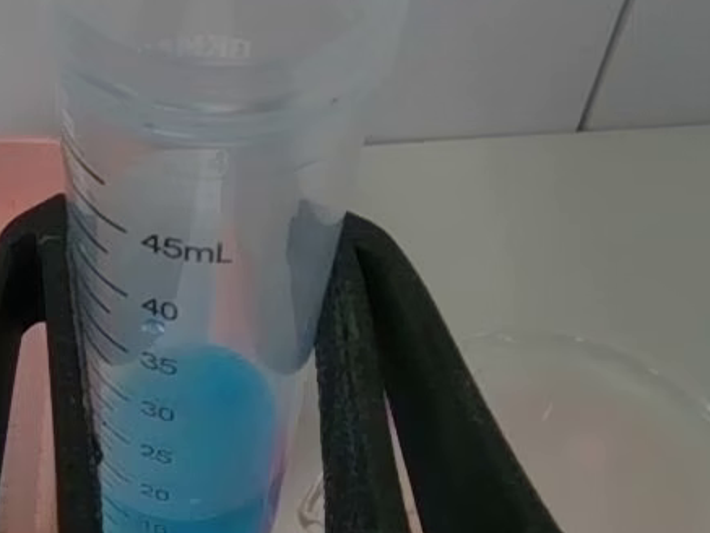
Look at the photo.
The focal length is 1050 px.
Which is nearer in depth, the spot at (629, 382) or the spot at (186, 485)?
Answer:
spot at (186, 485)
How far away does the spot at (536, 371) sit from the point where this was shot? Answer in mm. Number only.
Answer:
363
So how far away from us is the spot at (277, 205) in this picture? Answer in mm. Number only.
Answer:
102
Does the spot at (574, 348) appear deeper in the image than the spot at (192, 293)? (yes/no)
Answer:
Yes.
